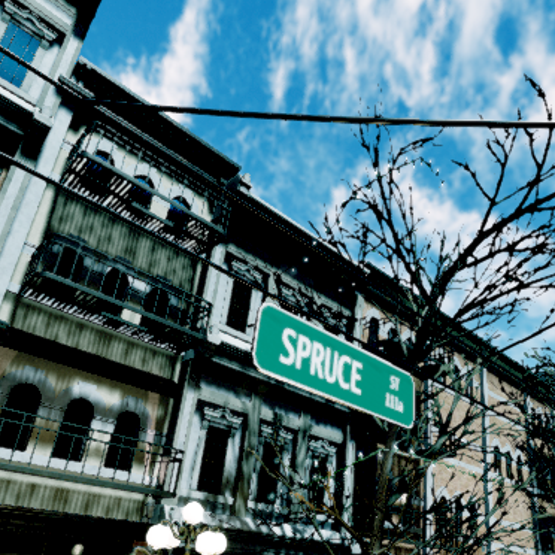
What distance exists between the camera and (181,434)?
9.40 m

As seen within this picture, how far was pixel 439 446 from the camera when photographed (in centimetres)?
859

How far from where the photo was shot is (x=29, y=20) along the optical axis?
415 inches

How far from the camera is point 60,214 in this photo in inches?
381

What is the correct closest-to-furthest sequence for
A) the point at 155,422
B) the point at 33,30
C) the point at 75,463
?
the point at 75,463 < the point at 155,422 < the point at 33,30

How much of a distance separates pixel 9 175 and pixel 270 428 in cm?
751

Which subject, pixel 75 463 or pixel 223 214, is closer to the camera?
pixel 75 463

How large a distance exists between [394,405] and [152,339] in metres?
7.00

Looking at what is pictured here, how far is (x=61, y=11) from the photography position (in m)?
11.1

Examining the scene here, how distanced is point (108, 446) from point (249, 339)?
162 inches

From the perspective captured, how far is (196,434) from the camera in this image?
32.2ft

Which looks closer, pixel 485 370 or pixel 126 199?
pixel 126 199

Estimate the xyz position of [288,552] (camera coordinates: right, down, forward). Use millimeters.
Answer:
(254, 6268, 10083)

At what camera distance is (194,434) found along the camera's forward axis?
9798 millimetres

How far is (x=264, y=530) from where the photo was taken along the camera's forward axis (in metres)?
9.68

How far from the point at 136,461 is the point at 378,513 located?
15.4 ft

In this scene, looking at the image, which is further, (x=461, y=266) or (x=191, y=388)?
(x=191, y=388)

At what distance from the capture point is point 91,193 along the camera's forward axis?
999 cm

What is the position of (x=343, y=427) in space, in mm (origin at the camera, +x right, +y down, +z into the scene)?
(1811, 4148, 12608)

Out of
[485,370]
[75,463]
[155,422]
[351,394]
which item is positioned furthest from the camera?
[485,370]

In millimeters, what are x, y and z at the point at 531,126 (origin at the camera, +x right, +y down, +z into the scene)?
(1094, -631, 2174)

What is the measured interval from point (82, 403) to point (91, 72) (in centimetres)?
704

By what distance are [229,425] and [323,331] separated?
765 centimetres
